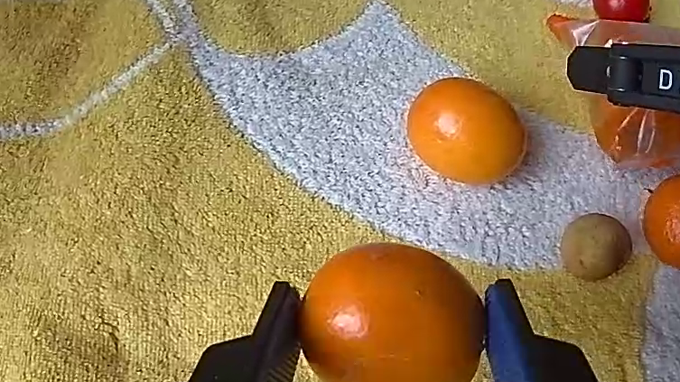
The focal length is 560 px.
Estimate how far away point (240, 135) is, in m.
0.211
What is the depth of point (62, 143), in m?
0.196
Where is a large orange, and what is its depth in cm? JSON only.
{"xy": [392, 326], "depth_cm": 10.4}
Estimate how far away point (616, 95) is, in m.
0.166
